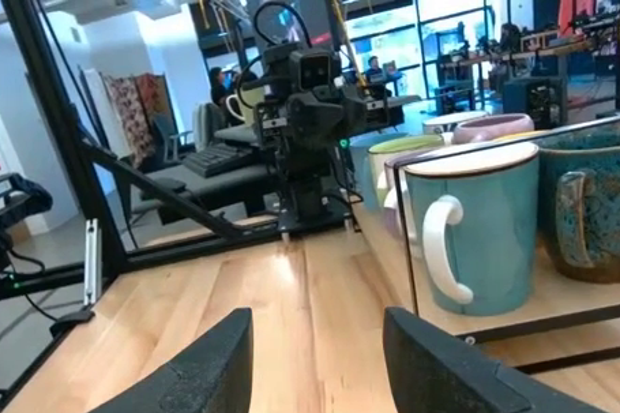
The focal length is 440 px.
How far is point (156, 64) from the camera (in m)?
5.550
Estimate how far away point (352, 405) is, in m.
0.351
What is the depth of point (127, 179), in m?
0.735
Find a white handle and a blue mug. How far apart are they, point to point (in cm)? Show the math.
White handle: pixel (443, 216), depth: about 30.3 cm
Blue mug: pixel (473, 190), depth: about 29.9 cm
Gap across the image: about 2.6 cm
Depth gap = 30.3 - 29.9 = 0.4 cm
Straight-line distance = sqrt(gap across the image^2 + depth gap^2) = sqrt(2.6^2 + 0.4^2) = 2.6 cm
